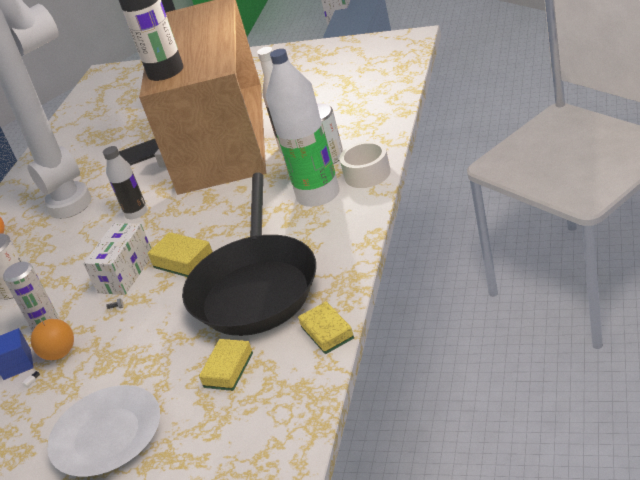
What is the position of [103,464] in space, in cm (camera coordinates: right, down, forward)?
(-32.4, 33.6, 146.1)

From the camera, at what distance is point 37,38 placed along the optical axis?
6.171 feet

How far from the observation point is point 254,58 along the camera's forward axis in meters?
2.47

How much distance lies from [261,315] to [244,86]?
2.712 feet

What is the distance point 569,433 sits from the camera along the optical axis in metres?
2.49

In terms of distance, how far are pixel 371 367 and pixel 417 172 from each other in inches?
38.73

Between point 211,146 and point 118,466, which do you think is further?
point 211,146

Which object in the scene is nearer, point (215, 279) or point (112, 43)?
point (215, 279)

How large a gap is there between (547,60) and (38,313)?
2818 millimetres

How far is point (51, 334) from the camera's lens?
1.66 m

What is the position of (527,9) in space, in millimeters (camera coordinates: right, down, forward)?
(935, -1039, 4400)

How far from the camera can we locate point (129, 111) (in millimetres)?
2393

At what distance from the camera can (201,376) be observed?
1.54 m

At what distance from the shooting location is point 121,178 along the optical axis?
194.2 cm

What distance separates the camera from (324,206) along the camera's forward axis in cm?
187.9

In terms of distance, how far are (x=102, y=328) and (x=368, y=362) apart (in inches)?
49.53

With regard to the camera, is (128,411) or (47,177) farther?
(47,177)
